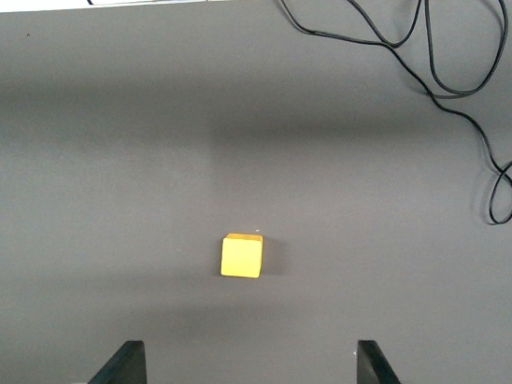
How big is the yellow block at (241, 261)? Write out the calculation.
Real span ≈ 5.4 cm
Edge pixels: (240, 276), (243, 235)
Span in the image = √((243 − 240)² + (276 − 235)²) = 41 px
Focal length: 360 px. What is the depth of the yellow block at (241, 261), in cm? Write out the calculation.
Depth = focal length × real span / span in the image = 360 × 5.4 / 41 = 47.4 cm
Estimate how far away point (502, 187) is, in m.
0.51
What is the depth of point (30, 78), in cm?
51.6
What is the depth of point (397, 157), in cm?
50.9
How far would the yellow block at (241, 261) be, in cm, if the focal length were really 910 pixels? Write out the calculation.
Depth = focal length × real span / span in the image = 910 × 5.4 / 41 = 119.9 cm
